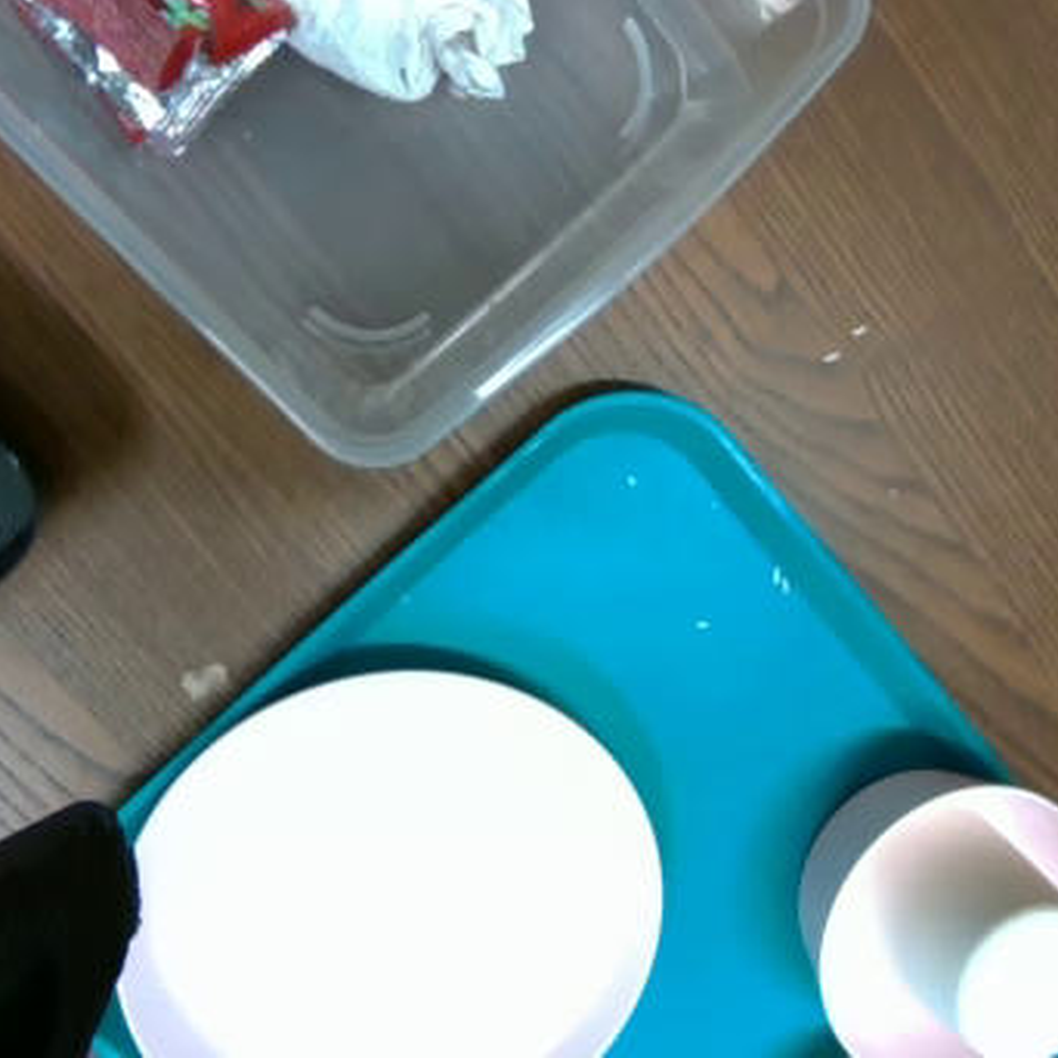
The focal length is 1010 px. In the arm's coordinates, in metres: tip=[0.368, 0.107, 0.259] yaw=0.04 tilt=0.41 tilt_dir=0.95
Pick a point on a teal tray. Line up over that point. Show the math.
Teal tray: at (623, 583)
Going straight down, the gripper lands at: (418, 499)
Gap right in the picture ≈ 0.073 m
Gap up in the picture ≈ -0.032 m
Picture right, in the arm's axes = (cos(yaw), sin(yaw)) = (cos(0.04), sin(0.04)) = (0.999, 0.040)
Picture up, in the arm's axes = (-sin(yaw), cos(yaw)) = (-0.040, 0.999)
Move = gap right × picture right + gap up × picture up = 0.073 × (0.999, 0.040) + (-0.032) × (-0.040, 0.999) = (0.074, -0.029) m
New position = tip + move = (0.368, 0.107) + (0.074, -0.029) = (0.442, 0.078) m
Length of the move = √(0.074² + (-0.029)²) = 0.079 m
Lined up already (within 0.02 m)? 0.079 ≥ 0.02, so no
